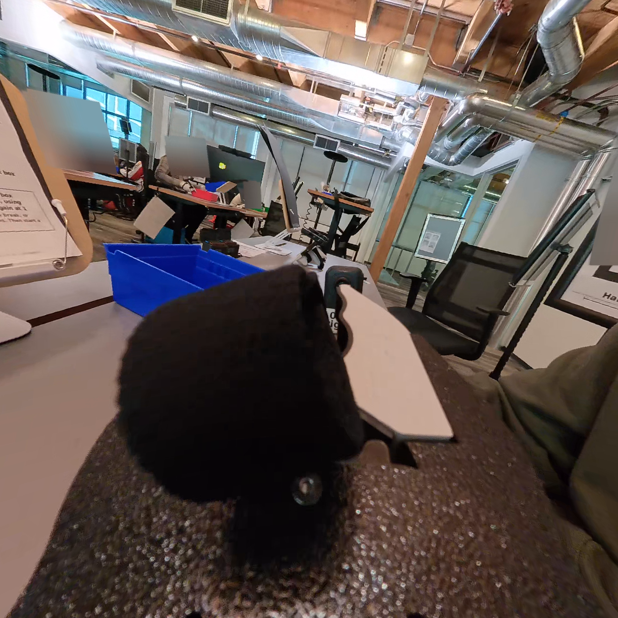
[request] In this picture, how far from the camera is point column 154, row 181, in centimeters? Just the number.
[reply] 329
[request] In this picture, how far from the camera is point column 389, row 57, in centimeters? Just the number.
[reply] 292
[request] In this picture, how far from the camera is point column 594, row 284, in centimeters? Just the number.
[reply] 57
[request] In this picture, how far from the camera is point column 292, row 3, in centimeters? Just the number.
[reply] 329
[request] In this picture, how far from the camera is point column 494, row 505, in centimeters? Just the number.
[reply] 5
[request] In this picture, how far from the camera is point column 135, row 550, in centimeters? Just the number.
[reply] 4
